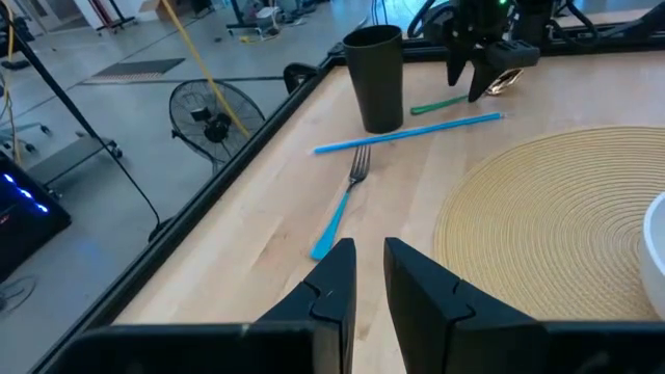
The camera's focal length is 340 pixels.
* **delta to the black cup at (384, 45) (gripper frame):** 0.048 metres to the right / 0.082 metres up / 0.341 metres forward
* **jaw tips to the green handle forward along the gripper's axis:** 0.430 metres
* **lateral gap from the fingertips to the green handle:** 0.117 metres to the right
* **the teal-handled fork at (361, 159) along-axis distance ahead of gripper:** 0.347 metres
